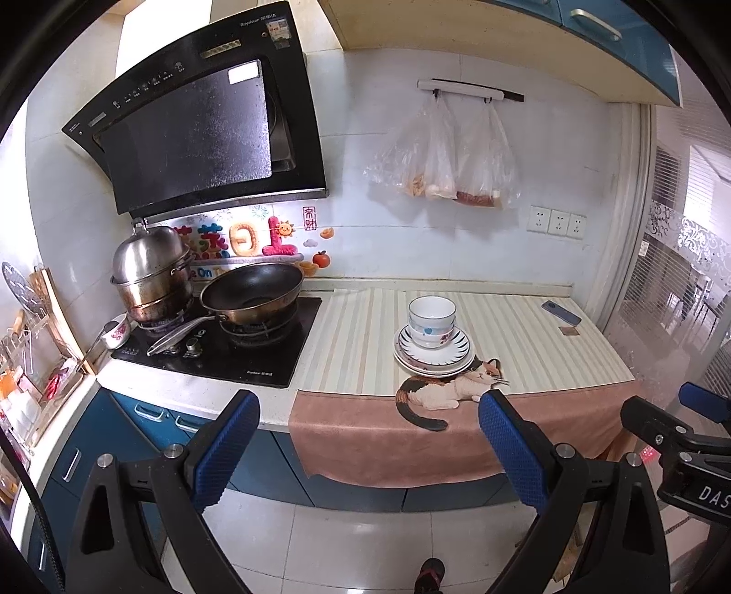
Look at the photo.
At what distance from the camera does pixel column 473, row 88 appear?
The camera is 21.8in from pixel column 473, row 88.
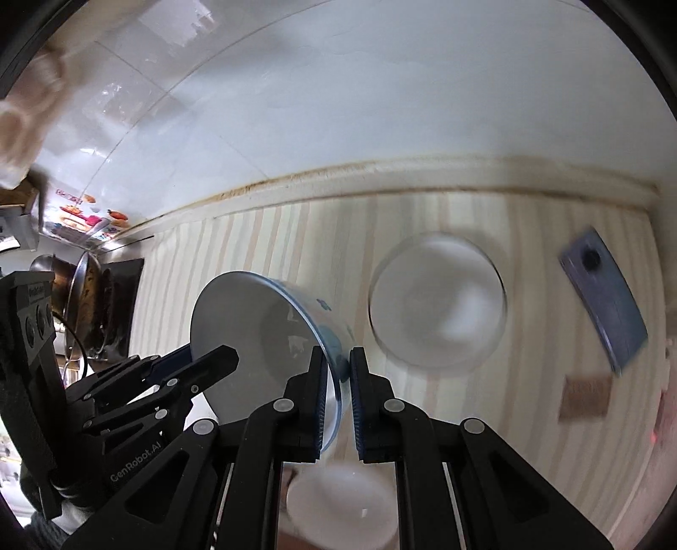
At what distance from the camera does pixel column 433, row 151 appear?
The camera is 8.7in from pixel column 433, row 151.
